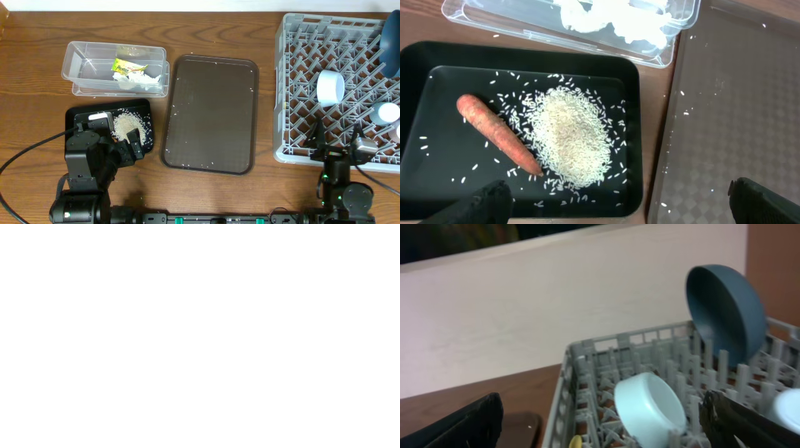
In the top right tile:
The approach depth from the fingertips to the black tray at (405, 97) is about 177 mm.
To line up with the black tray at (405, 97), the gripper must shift left.
